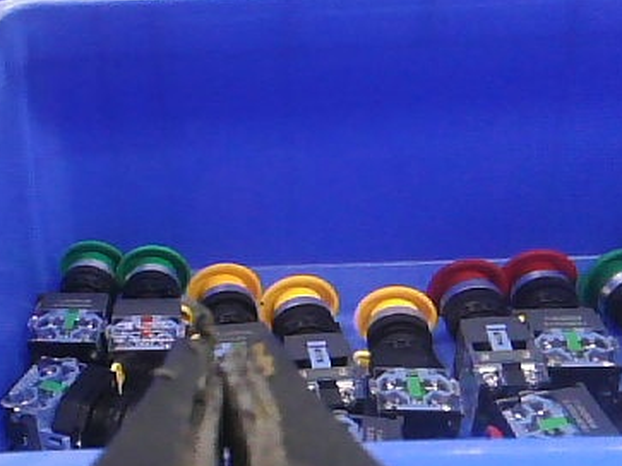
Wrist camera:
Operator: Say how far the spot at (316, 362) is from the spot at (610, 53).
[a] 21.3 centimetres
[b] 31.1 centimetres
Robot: [a] 21.3 centimetres
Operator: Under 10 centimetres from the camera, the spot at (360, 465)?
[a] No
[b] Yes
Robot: [b] Yes
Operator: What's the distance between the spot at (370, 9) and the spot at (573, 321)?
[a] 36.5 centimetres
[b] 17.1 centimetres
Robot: [b] 17.1 centimetres
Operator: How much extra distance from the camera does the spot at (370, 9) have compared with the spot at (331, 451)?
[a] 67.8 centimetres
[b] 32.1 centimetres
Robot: [b] 32.1 centimetres
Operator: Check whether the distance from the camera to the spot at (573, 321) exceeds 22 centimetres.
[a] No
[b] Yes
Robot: [b] Yes
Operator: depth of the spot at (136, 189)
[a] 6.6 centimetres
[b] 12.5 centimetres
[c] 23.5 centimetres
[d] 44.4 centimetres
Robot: [d] 44.4 centimetres
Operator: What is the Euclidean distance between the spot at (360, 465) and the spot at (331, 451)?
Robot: 0.4 centimetres
